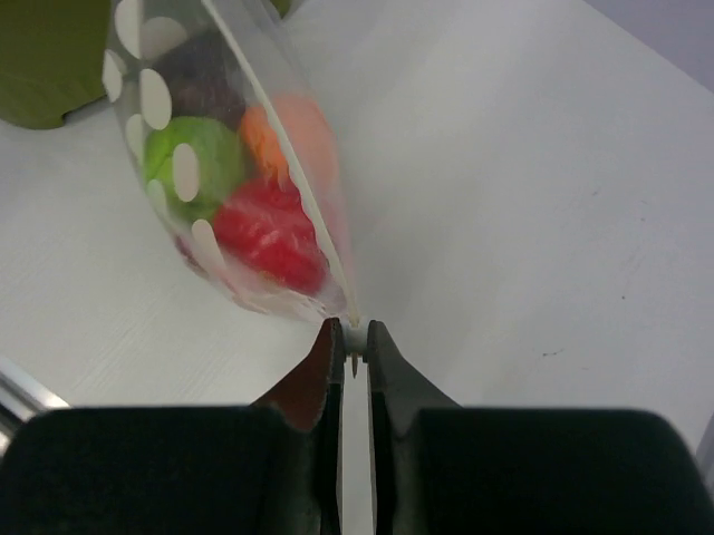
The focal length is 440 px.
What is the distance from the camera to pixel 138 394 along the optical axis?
37.1 cm

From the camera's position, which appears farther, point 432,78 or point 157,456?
point 432,78

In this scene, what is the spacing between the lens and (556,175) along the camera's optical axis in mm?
476

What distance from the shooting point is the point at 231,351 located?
39.0cm

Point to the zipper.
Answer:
(300,175)

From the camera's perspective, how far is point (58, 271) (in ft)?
1.261

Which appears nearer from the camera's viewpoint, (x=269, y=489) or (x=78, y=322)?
(x=269, y=489)

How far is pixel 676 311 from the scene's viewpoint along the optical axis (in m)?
0.460

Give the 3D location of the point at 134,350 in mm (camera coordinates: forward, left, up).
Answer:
(378, 198, -68)

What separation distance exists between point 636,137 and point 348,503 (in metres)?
0.503

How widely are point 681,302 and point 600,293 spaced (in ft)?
0.309

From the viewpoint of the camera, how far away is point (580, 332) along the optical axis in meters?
0.440

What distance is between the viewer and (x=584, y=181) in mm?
479

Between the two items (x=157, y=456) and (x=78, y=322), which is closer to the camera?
(x=157, y=456)

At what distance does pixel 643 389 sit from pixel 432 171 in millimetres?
308

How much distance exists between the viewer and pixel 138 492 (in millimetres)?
30

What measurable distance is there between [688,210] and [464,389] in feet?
1.110

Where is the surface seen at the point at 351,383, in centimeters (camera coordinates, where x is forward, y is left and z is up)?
(39.8, 0.9, -10.2)
